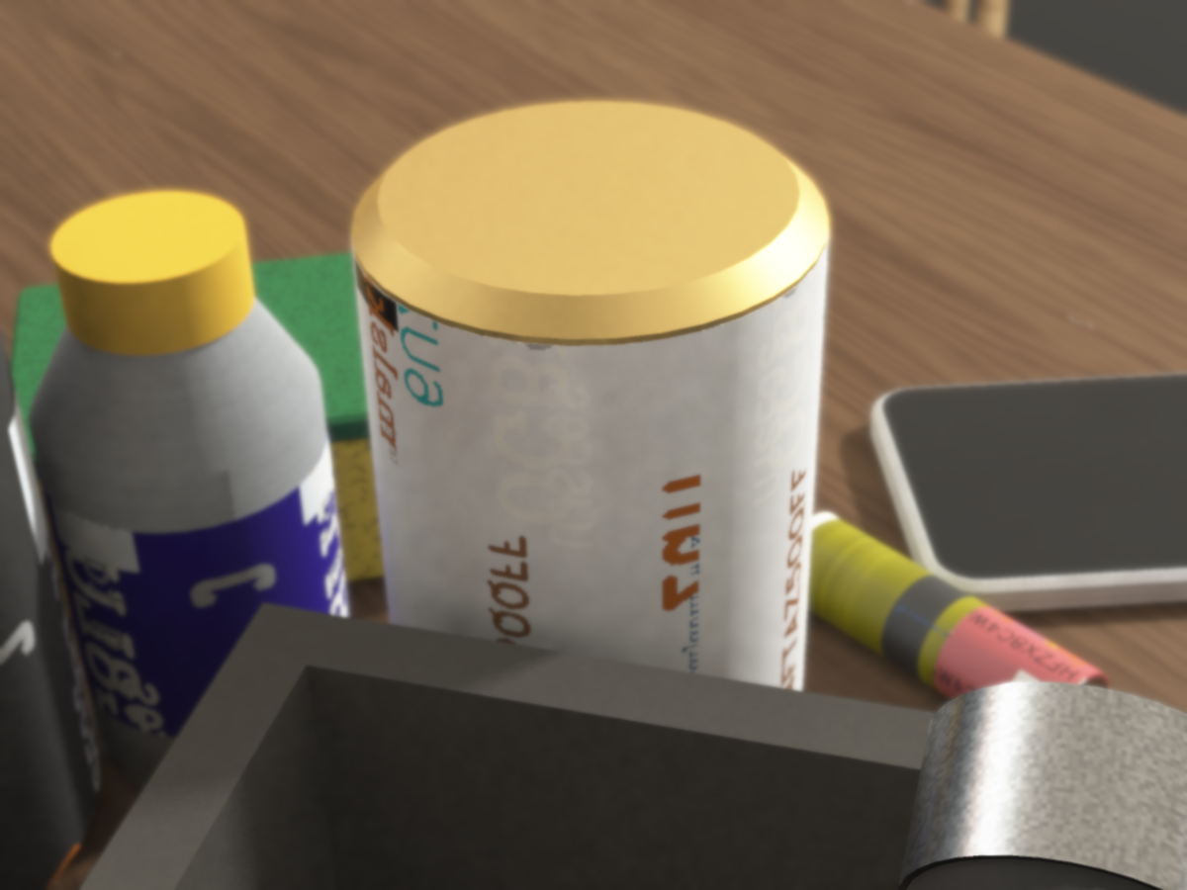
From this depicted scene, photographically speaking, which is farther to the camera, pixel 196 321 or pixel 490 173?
pixel 196 321

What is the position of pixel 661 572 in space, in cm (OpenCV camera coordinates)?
(0.9, 1.7, 26.0)

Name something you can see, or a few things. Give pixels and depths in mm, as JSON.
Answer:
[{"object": "bottle", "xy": [176, 462], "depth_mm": 298}, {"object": "can", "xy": [597, 385], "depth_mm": 242}]

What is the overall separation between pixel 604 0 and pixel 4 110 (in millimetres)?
199

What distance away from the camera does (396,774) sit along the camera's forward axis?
0.261 meters

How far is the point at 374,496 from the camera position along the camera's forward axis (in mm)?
375

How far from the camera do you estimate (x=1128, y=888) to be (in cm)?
16.1

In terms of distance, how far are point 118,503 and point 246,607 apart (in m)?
0.029

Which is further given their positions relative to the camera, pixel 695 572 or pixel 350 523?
pixel 350 523

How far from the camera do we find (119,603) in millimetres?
314

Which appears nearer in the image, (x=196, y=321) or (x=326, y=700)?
(x=326, y=700)

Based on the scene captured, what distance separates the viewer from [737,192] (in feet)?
0.856

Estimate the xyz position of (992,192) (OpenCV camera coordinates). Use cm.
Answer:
(10.9, -6.9, 52.3)

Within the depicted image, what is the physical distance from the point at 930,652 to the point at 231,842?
0.506 feet

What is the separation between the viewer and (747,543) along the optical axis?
0.266m

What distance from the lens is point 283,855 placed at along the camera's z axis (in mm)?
255

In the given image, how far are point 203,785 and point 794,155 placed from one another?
1.146 feet

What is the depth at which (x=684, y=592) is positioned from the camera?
0.866 ft
